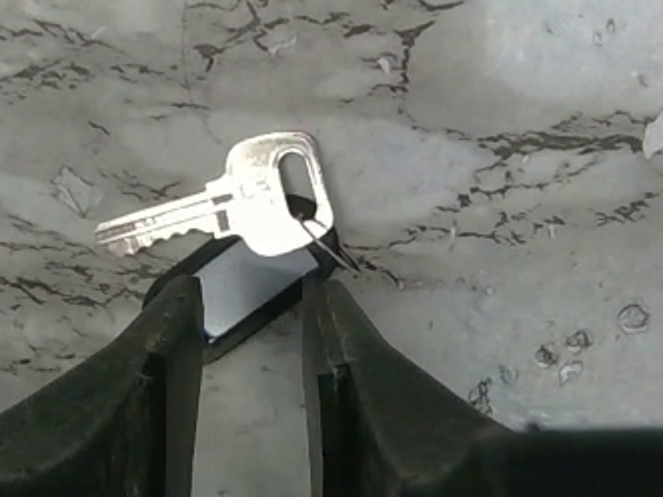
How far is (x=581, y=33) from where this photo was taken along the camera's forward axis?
15.4 centimetres

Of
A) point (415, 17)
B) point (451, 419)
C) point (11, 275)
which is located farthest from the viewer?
point (11, 275)

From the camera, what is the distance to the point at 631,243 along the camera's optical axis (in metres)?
0.162

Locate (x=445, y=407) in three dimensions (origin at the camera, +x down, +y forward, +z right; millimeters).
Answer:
(17, 87, 12)

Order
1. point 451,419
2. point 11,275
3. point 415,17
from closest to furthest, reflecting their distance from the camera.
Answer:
point 451,419 < point 415,17 < point 11,275

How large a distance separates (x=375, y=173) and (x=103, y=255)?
0.208 feet

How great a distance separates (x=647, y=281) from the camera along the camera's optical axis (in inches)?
6.44

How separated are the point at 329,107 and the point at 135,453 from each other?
9.6 centimetres

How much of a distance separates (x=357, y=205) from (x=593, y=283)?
0.167 feet

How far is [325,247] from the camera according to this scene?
168 millimetres

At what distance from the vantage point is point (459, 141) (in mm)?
161

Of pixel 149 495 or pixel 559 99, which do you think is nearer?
pixel 149 495

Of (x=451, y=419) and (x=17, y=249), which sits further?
(x=17, y=249)

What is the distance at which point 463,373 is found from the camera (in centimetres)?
17.2

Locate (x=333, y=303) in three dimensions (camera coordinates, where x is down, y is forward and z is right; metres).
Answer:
(0.009, 0.126, 0.000)

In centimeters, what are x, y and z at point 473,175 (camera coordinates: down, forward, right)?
(-1.5, 16.2, 2.9)

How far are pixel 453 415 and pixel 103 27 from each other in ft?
0.389

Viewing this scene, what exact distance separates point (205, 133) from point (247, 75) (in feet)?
0.050

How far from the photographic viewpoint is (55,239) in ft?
0.573

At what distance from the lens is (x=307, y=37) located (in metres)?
0.159

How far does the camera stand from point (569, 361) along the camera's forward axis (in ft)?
0.555

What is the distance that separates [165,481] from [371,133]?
0.085m

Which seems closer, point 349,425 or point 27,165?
point 349,425
